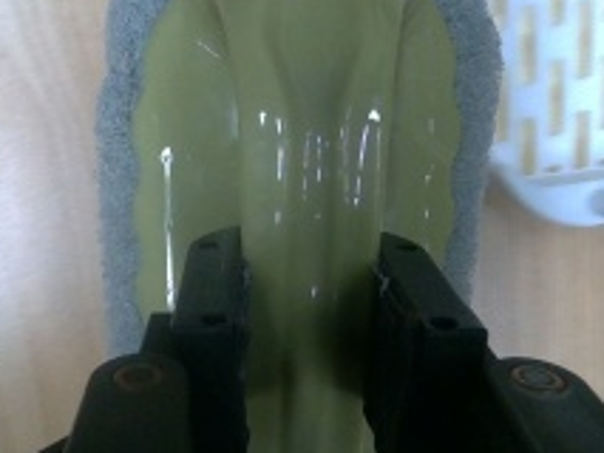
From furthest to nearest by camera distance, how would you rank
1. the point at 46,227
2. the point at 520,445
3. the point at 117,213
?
the point at 46,227
the point at 117,213
the point at 520,445

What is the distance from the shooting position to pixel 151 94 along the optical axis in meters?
0.091

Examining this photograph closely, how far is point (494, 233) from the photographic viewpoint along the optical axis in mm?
211

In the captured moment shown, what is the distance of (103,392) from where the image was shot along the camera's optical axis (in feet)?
0.213

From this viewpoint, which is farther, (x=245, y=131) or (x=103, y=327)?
(x=103, y=327)

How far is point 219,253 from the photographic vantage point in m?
0.089

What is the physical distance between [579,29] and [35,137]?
163mm

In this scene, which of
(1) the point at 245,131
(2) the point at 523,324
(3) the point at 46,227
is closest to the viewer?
(1) the point at 245,131

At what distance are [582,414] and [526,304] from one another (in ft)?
0.521

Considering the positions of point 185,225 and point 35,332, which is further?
point 35,332

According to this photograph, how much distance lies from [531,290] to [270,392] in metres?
0.151

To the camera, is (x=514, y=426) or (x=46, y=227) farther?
(x=46, y=227)

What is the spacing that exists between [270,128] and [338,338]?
32mm

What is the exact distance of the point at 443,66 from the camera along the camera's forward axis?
3.71 inches

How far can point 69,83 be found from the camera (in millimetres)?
172

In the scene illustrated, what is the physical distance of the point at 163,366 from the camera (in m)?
0.071

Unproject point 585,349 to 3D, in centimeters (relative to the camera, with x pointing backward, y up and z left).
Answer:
(-22.8, -4.4, -10.0)

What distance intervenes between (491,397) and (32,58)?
0.152 metres

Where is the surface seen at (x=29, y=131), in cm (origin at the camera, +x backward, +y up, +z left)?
(-17.2, 2.7, 7.8)

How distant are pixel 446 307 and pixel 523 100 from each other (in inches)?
5.09

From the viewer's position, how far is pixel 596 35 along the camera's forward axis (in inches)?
7.67

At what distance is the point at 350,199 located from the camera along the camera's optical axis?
0.086 m

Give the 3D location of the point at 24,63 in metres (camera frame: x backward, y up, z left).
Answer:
(-0.168, 0.046, 0.078)
